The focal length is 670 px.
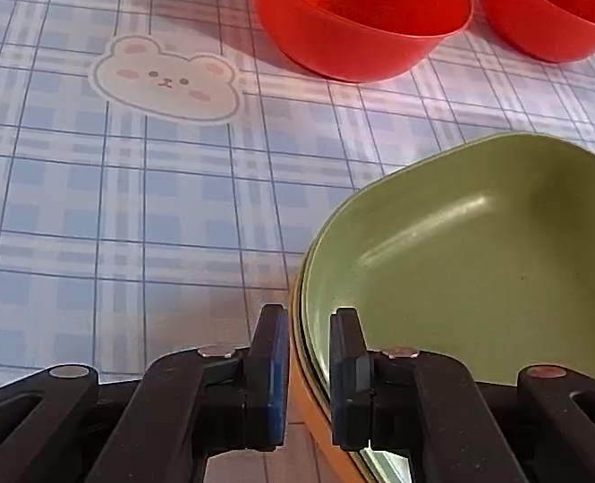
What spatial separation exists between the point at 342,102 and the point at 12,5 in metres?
0.17

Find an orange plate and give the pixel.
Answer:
(317, 416)

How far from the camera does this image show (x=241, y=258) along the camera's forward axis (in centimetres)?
24.4

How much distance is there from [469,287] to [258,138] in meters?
0.12

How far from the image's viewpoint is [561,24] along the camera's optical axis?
1.165 ft

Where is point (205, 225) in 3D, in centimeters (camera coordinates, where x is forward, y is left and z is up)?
(24.8, 3.4, 0.6)

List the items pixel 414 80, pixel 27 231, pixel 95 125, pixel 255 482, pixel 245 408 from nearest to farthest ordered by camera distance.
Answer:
1. pixel 245 408
2. pixel 255 482
3. pixel 27 231
4. pixel 95 125
5. pixel 414 80

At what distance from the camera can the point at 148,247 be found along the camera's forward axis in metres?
0.23

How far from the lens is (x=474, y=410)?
0.281 feet

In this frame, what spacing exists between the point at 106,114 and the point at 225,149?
52mm

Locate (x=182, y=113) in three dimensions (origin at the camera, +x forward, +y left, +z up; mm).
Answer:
(279, 49, 54)

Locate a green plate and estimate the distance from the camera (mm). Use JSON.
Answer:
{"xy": [505, 264], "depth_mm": 218}

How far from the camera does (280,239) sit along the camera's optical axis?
254 mm

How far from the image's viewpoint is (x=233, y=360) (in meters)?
0.11

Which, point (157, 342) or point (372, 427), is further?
point (157, 342)

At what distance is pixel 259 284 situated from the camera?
24.0cm

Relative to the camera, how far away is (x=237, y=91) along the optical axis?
0.30 m

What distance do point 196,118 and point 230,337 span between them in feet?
0.34

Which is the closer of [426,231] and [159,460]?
[159,460]
